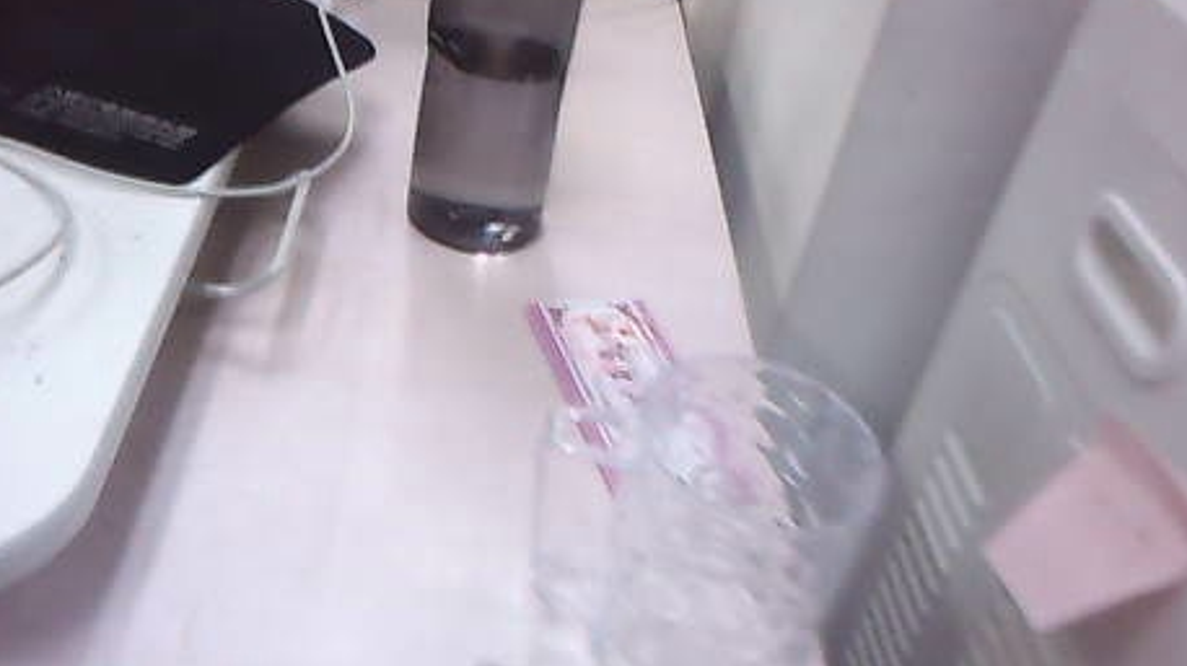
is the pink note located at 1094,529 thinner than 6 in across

Yes.

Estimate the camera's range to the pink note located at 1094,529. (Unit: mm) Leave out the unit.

427

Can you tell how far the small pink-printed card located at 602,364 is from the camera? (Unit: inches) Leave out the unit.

20.9

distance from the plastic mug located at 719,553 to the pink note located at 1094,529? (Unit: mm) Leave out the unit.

170

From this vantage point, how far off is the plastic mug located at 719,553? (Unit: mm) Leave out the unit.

341

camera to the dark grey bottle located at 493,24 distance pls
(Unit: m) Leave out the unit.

0.529

